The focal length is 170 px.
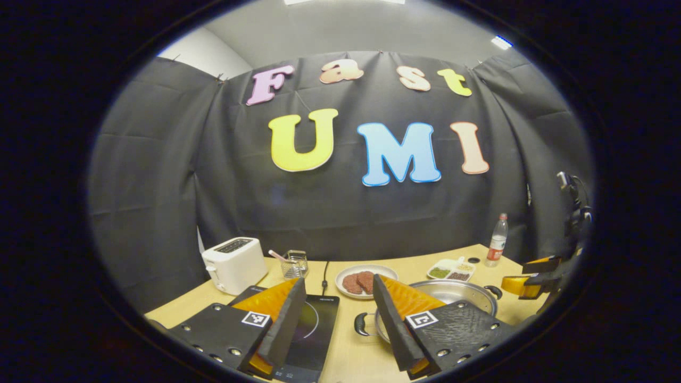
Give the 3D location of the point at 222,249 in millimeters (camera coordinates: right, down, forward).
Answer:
(-403, 206, 452)

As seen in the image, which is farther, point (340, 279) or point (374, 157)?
point (374, 157)

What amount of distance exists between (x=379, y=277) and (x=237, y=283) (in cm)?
49.3

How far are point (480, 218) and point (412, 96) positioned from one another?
79.3 centimetres

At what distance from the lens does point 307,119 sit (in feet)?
2.370

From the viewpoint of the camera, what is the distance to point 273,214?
30.02 inches

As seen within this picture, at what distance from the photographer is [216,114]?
0.743 metres

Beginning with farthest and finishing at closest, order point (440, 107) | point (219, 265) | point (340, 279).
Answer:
point (440, 107) → point (340, 279) → point (219, 265)

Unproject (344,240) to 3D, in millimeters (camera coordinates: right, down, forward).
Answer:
(17, 228, 749)

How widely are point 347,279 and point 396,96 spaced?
0.934 metres

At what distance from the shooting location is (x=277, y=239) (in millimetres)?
775

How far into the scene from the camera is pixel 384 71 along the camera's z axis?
2.188ft

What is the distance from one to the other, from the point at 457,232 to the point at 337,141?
0.760 metres

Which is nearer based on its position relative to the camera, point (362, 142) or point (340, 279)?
point (340, 279)

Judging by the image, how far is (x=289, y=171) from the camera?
736 mm

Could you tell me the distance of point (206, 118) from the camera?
739 mm

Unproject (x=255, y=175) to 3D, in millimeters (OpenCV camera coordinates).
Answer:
(-412, -114, 747)

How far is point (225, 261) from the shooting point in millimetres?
380

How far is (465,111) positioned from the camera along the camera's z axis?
2.078 ft

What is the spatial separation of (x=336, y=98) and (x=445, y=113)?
22.21 inches

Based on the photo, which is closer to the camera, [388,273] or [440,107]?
[388,273]

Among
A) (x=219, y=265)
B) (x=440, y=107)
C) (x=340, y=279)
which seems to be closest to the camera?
(x=219, y=265)

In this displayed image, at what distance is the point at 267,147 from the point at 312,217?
0.438 meters
